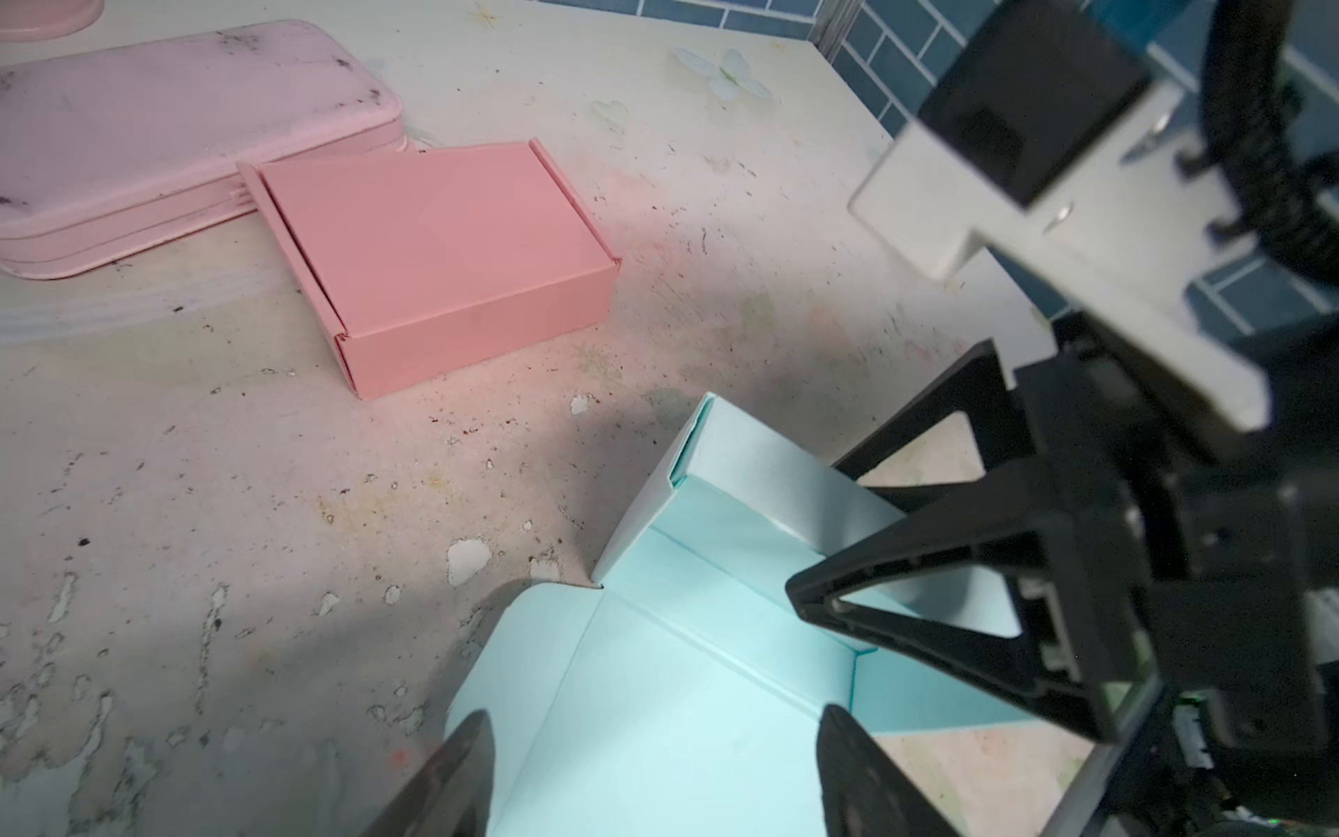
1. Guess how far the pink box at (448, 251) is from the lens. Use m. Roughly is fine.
Maybe 0.24 m.
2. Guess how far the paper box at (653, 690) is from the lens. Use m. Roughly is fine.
Maybe 0.22 m.
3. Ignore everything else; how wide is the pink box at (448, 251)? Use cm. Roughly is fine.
Somewhere near 15 cm.
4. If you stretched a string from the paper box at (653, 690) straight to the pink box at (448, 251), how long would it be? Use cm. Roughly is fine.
About 22 cm.
